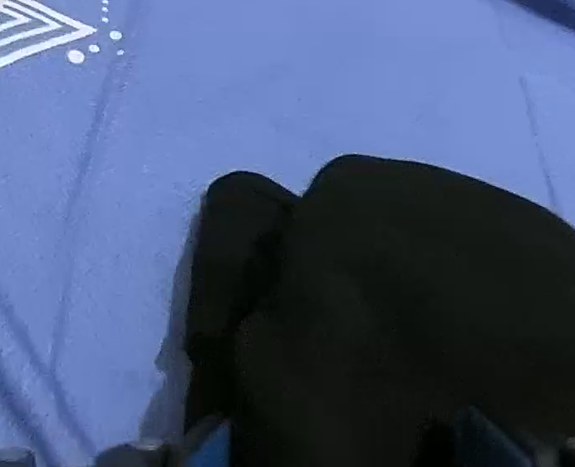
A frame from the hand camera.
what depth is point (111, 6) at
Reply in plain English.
Close to 0.264 m.
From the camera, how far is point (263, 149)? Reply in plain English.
About 0.259 m.
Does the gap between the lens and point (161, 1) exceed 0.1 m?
Yes
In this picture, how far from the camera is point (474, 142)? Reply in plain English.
0.338 m or so.
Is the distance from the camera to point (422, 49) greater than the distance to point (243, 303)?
Yes
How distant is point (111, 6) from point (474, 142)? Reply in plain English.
~0.209 m
